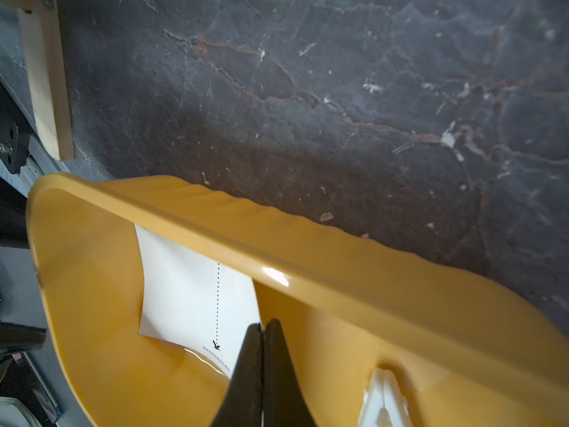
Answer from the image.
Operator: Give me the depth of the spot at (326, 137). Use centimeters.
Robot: 10.9cm
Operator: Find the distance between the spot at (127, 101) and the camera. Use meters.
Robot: 0.149m
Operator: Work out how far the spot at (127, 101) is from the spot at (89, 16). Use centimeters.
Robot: 5.7cm
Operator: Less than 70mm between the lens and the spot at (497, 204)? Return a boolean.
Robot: False
